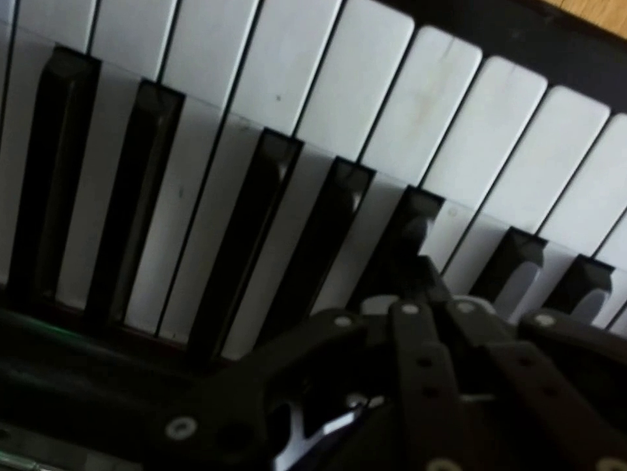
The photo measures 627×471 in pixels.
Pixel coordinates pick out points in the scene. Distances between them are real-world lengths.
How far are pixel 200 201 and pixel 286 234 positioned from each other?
3.3 cm

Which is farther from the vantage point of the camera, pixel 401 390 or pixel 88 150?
pixel 88 150

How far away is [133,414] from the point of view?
17.1cm

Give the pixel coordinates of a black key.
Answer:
[421,207]

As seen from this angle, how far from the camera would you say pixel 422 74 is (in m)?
0.154

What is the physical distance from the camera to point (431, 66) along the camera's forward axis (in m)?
0.153

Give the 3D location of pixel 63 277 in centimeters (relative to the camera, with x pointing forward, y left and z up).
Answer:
(19.0, 9.9, -1.7)

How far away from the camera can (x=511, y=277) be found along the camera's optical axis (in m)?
0.168

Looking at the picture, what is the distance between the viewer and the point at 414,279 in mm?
147

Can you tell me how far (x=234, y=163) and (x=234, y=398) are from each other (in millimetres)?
96

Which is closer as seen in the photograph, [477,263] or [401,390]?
[401,390]

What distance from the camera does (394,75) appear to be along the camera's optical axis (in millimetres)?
155

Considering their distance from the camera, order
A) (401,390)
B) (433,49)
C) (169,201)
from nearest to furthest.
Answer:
(401,390) → (433,49) → (169,201)

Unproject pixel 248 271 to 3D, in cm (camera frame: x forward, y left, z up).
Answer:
(18.3, 2.5, -1.4)

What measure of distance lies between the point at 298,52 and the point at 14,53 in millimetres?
93

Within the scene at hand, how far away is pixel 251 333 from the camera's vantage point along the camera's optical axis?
197 millimetres

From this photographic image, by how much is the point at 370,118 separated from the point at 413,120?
14 mm

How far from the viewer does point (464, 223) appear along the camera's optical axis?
0.567ft
